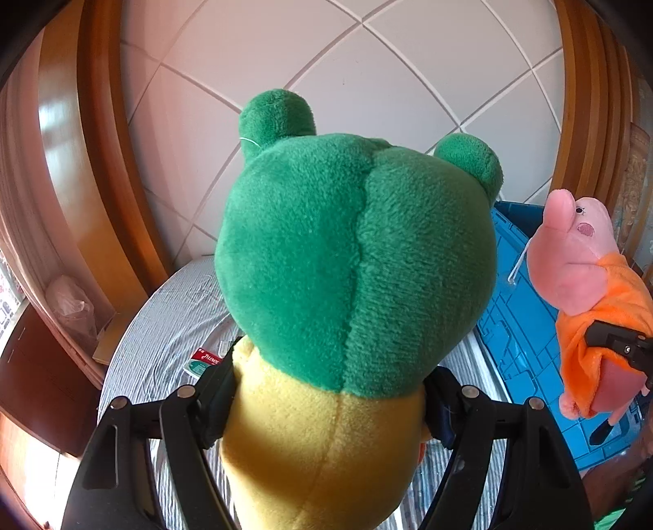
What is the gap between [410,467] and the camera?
0.063m

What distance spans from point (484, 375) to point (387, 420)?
54.7cm

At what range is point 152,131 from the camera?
0.560 metres

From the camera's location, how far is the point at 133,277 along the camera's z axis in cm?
74.9

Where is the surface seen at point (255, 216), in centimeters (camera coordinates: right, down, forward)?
(-1.9, -1.6, 6.4)

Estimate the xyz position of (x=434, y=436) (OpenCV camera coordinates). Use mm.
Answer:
(38, 56, 68)

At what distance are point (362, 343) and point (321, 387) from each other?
1.8 centimetres

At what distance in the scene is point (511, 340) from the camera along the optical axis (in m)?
0.357

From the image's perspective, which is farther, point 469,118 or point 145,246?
point 145,246

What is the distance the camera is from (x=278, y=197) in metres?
0.062

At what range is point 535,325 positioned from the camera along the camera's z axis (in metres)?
0.293

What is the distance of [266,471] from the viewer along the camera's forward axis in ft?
0.192

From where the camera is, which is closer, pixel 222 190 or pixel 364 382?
pixel 364 382

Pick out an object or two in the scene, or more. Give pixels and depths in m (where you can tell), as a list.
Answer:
- crate (518, 338): 0.337 m
- grey striped tablecloth (163, 326): 0.604 m
- pig (571, 253)
- small red-and-green packet (202, 363)
- plush frog (355, 261): 0.060 m

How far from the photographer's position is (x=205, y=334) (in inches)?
23.08

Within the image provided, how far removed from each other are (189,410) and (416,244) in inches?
3.28

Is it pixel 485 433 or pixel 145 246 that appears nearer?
pixel 485 433

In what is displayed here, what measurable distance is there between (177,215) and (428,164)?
3.028 ft
